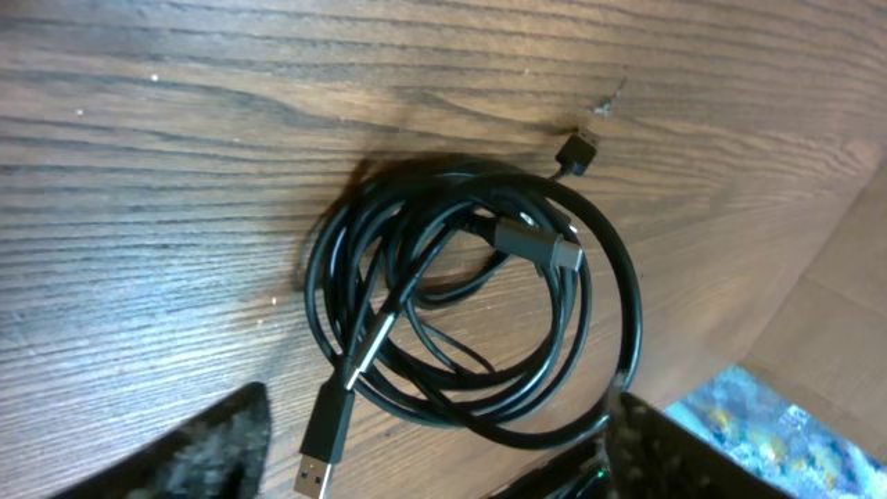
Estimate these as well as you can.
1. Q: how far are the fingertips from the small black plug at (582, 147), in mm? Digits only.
162
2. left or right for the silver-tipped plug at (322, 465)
left
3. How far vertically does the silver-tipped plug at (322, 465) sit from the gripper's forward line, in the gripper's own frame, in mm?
63 down
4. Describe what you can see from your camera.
Black cables lie loosely coiled on a brown wood-grain surface, with several connectors showing, including a USB plug near the bottom. Two dark, blurry gripper fingers reach in from the bottom edge. A patterned blue item is partly visible in the lower right corner.
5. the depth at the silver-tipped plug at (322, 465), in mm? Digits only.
155
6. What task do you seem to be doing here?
I seem to be handling or picking up coiled black cables.
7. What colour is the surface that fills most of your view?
The surface is brown, with darker grain lines.
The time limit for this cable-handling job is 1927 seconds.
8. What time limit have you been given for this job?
The time limit is 1927 seconds.
